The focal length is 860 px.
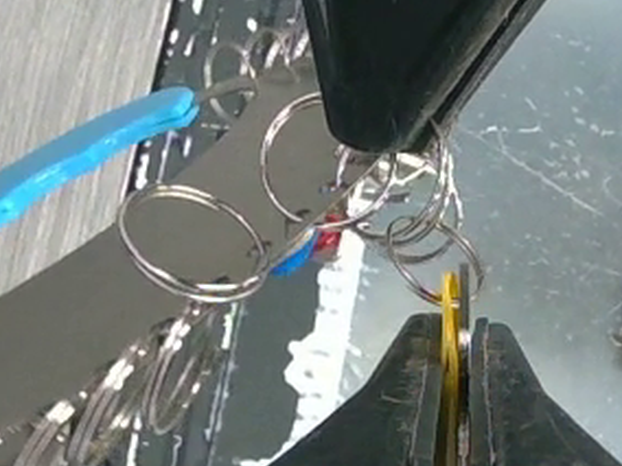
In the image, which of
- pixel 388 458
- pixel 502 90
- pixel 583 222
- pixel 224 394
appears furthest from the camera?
pixel 583 222

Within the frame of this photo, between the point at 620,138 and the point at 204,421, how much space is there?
0.367 metres

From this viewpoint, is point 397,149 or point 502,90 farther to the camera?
point 502,90

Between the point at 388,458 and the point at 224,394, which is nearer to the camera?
the point at 388,458

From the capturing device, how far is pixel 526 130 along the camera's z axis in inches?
21.10

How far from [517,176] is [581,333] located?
0.124 m

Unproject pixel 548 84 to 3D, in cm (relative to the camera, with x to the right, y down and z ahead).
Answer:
(15.6, -9.8, 54.8)

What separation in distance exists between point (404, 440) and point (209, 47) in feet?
1.120

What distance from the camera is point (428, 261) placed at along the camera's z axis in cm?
47.3

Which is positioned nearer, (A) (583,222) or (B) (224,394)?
(B) (224,394)

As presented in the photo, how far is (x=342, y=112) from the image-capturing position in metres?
0.135

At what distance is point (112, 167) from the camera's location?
1.258ft

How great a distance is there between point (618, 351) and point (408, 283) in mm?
221

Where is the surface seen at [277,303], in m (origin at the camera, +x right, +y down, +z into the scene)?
(-0.015, 0.034, 0.425)

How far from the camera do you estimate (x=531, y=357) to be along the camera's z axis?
0.535m

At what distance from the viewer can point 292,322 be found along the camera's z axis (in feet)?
1.410

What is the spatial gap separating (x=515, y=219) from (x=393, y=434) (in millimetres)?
454

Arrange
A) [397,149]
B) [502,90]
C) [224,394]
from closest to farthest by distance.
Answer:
[397,149] → [224,394] → [502,90]

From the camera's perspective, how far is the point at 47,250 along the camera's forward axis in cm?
36.6

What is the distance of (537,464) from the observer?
8.0 cm

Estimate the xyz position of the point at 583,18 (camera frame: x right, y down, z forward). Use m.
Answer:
(0.187, -0.149, 0.572)

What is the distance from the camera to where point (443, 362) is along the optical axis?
0.389 ft

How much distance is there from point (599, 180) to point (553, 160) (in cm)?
5.3
